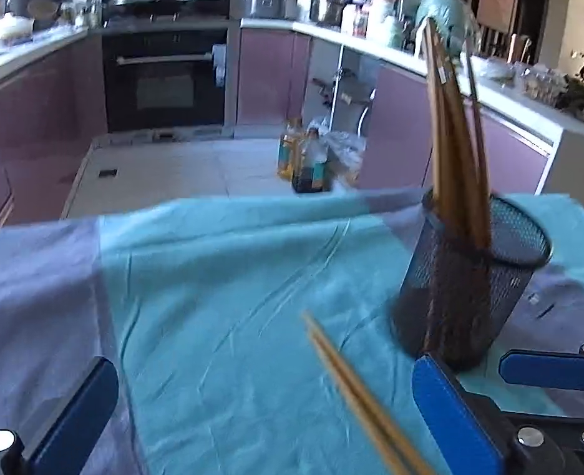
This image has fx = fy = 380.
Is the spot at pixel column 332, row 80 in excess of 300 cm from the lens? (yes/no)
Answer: No
